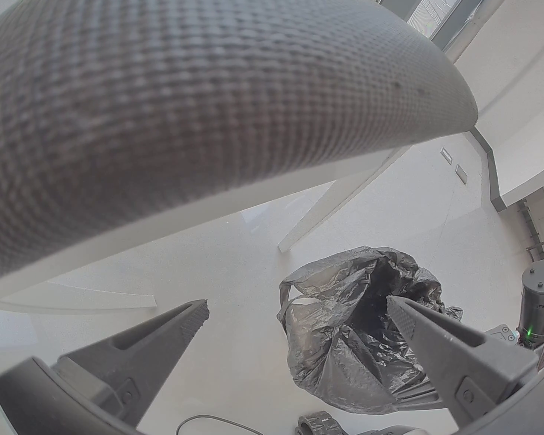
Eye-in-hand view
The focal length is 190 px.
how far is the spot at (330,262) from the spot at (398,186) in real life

63.1 cm

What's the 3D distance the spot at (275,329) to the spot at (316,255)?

20.7 cm

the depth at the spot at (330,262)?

24.2 cm

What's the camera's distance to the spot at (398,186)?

66.7 cm

